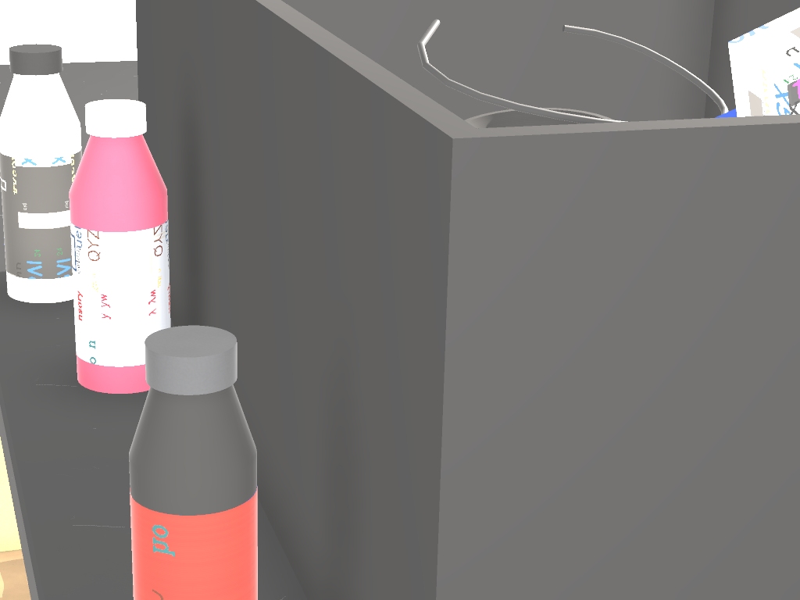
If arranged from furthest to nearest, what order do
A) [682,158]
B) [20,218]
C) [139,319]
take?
[20,218]
[139,319]
[682,158]

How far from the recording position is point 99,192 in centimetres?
77.9

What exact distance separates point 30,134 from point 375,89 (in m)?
0.480

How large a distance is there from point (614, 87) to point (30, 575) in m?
0.569

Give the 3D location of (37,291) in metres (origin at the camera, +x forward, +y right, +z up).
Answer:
(0.938, -0.216, 0.005)

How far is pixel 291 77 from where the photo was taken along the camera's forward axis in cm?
57.9

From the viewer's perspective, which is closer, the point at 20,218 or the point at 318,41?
the point at 318,41

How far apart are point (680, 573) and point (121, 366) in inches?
15.92

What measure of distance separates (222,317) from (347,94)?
0.883 ft

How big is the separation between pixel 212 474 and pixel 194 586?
0.133 ft

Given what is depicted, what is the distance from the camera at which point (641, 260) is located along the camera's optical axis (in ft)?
1.433

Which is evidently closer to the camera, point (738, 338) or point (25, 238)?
point (738, 338)

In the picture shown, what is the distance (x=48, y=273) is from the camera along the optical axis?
0.936m

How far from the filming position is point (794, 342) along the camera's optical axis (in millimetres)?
461

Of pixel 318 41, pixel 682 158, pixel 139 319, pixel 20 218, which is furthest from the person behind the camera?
pixel 20 218

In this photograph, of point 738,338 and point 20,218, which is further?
point 20,218

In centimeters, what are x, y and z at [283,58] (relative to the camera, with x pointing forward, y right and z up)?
(59.0, -4.4, 9.0)

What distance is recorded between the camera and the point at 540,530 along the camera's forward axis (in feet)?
1.494

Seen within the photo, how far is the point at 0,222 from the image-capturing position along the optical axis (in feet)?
3.606

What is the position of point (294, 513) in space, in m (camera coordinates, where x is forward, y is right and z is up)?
(0.631, -0.042, -0.085)

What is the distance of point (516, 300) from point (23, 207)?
55.6cm

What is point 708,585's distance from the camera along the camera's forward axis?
1.574ft

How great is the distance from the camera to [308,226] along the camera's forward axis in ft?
1.874
